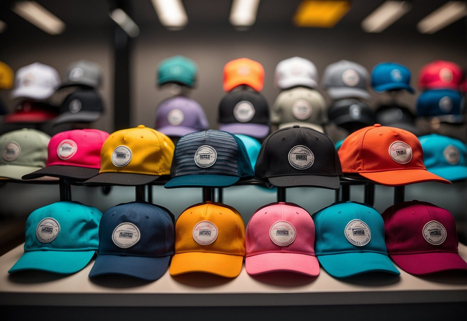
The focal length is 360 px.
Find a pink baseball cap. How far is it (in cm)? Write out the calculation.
Pixel: (72, 155)
Edges: (23, 178), (108, 136)
Size in pixels = sqrt((108 - 23)^2 + (178 - 136)^2) = 95 px
Actual size ≈ 22.2 cm
Distance = focal length * actual size / size in pixels = 360 * 22.2 / 95 = 84.1 cm
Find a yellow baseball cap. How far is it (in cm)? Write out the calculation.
Pixel: (134, 157)
Edges: (83, 183), (173, 142)
Size in pixels = sqrt((173 - 83)^2 + (183 - 142)^2) = 99 px
Actual size ≈ 21.7 cm
Distance = focal length * actual size / size in pixels = 360 * 21.7 / 99 = 78.9 cm
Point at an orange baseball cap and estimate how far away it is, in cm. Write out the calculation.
Pixel: (385, 156)
Edges: (342, 145), (450, 182)
Size in pixels = sqrt((450 - 342)^2 + (182 - 145)^2) = 114 px
Actual size ≈ 24.9 cm
Distance = focal length * actual size / size in pixels = 360 * 24.9 / 114 = 78.6 cm
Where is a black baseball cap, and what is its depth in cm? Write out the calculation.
Pixel: (299, 159)
Edges: (259, 154), (339, 164)
Size in pixels = sqrt((339 - 259)^2 + (164 - 154)^2) = 81 px
Actual size ≈ 17.4 cm
Distance = focal length * actual size / size in pixels = 360 * 17.4 / 81 = 77.3 cm
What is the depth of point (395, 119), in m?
1.111
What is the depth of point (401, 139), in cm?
78.5
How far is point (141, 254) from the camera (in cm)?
69.0
